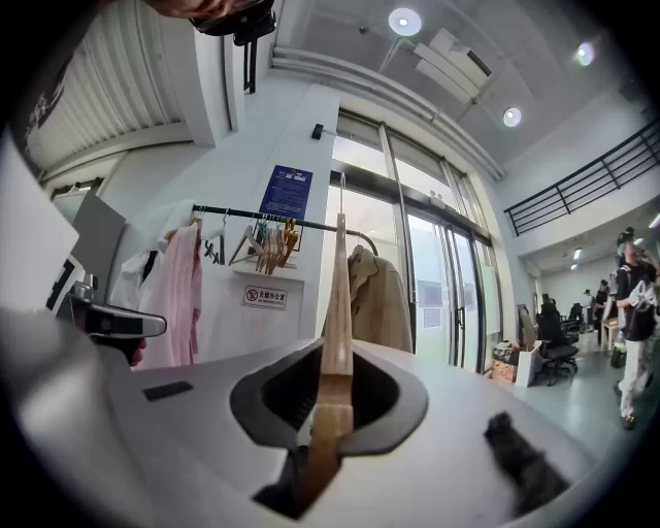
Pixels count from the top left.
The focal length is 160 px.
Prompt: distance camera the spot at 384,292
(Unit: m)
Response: 0.46

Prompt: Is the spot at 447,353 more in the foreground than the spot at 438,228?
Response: Yes.

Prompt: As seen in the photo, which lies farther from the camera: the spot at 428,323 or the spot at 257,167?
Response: spot at 428,323

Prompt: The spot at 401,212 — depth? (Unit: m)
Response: 1.69

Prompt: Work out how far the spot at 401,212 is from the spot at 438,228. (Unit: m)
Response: 0.77

